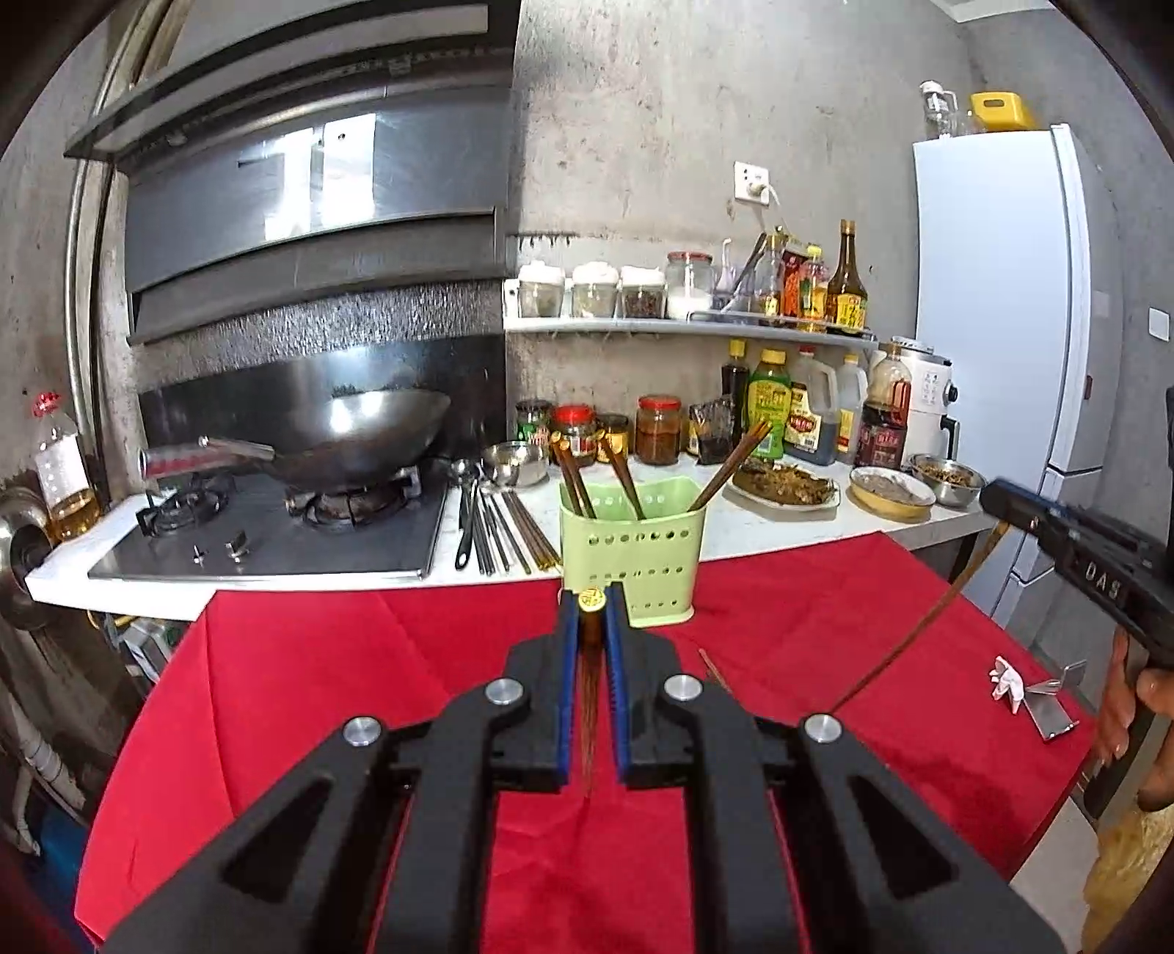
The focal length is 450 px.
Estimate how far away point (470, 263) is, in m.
0.72
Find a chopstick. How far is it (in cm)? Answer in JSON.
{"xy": [719, 478], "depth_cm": 38.2}
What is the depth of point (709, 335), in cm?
89.1
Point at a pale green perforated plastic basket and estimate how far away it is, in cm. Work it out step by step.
Pixel: (654, 555)
Opposite edges: (562, 559), (700, 549)
Size in the image = sqrt((700 - 562)^2 + (559 - 549)^2) = 138 px
Real size ≈ 13.3 cm
Depth = focal length * real size / size in the image = 450 * 13.3 / 138 = 43.4 cm
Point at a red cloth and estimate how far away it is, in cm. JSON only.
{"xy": [271, 671], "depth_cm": 35.1}
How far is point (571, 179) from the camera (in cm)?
71.8
